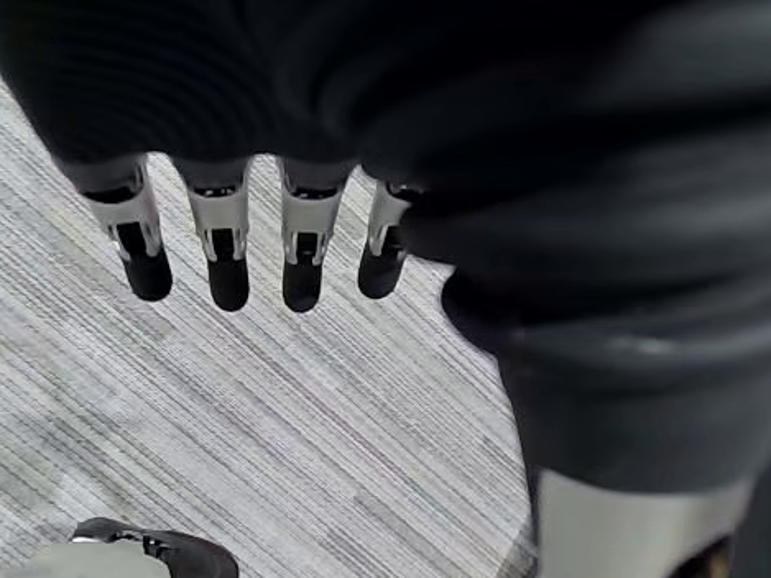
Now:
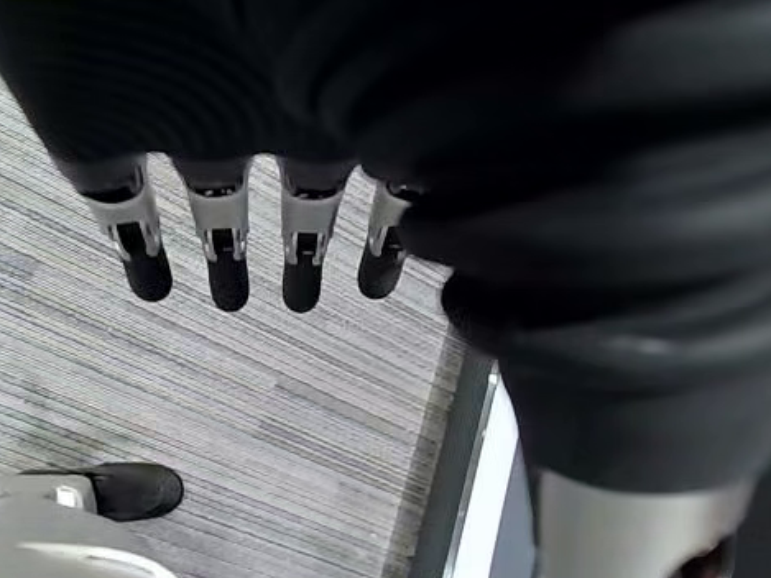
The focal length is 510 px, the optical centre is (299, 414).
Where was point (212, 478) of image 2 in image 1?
[268, 575]
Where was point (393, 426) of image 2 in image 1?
[463, 574]
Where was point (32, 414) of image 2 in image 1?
[123, 465]
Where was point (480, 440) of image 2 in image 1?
out of view
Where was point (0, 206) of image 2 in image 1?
hidden
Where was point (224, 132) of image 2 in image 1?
on the gripper
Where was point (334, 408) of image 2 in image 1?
[407, 537]
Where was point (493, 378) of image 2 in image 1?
hidden
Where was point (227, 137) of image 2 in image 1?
on the gripper
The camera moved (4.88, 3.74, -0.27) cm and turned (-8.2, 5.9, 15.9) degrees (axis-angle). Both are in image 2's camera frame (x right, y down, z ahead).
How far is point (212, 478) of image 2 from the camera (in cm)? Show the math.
Match in image 1: (268, 575)
Lens distortion: small
With the camera's turn undone = (268, 575) rotated by (8.2, -5.9, -15.9) degrees = (252, 509)
Shift in x = 252 - 212 = 40 px
Pixels from centre = 252 - 299 = -47 px
Depth = (focal length * move right - pixels from centre * move ahead) / shift = (510 * 4.88 - (-47) * (-0.27)) / 40 = (2488.8 - 12.69) / 40 = 2476.11 / 40 = 61.9 cm
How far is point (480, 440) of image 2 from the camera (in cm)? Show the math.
Match in image 1: out of view, so can't triangulate
Depth ~ 66.5 cm
